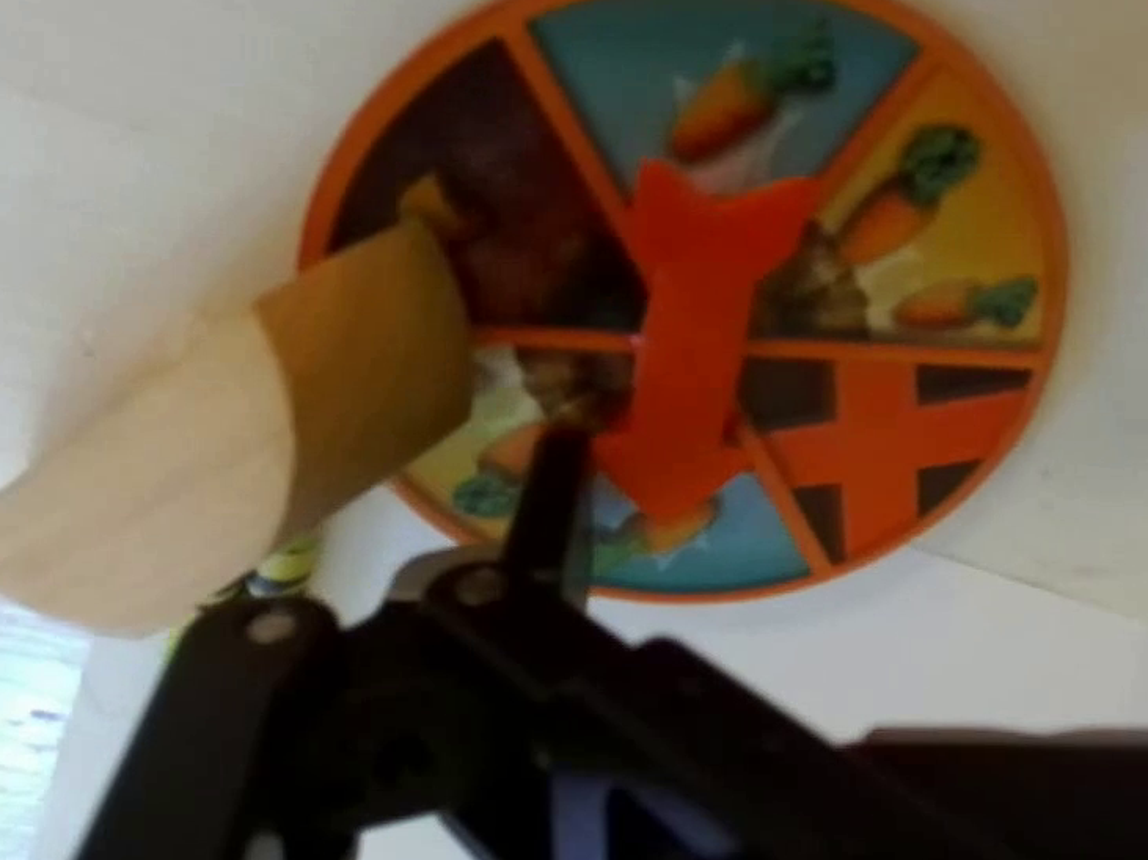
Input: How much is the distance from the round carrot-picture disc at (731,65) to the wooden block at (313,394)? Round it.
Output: 6 centimetres.
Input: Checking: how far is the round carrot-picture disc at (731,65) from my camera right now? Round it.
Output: 13 centimetres.
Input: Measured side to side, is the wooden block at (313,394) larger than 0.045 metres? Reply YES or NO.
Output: NO.
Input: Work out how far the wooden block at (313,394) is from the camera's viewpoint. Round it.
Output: 13 centimetres.
